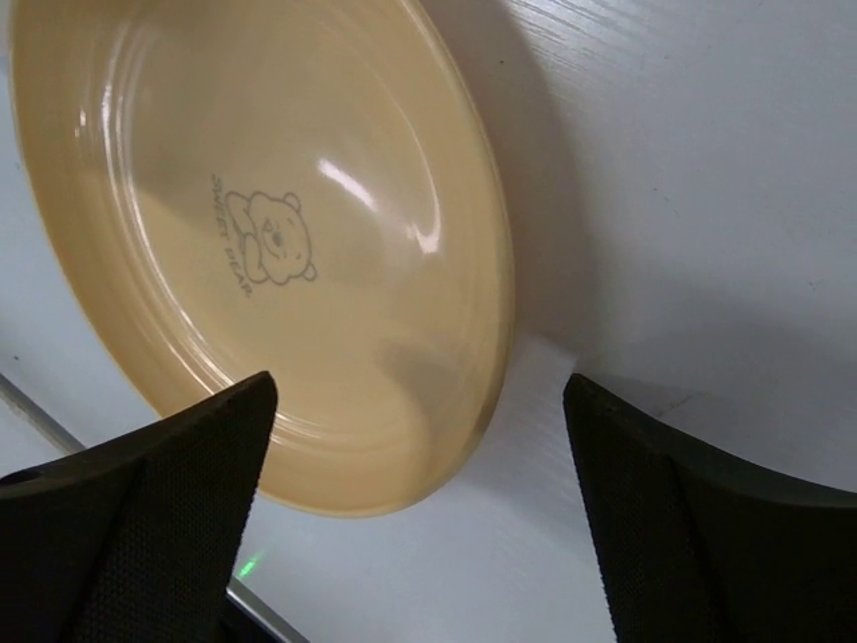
- remaining TCP advance to the round tan-yellow plate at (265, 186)? No need to be exact.
- ~6 cm
- Tell me whether the round tan-yellow plate is left or right of the end effector.
- left
